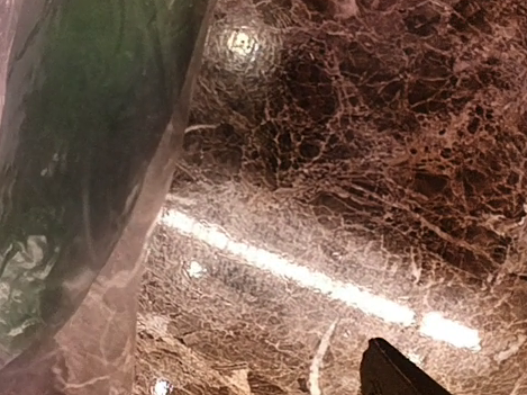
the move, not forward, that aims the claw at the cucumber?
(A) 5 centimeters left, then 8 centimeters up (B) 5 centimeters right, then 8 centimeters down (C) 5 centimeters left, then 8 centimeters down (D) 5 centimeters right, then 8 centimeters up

A

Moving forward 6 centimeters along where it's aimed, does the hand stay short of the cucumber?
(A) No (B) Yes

B

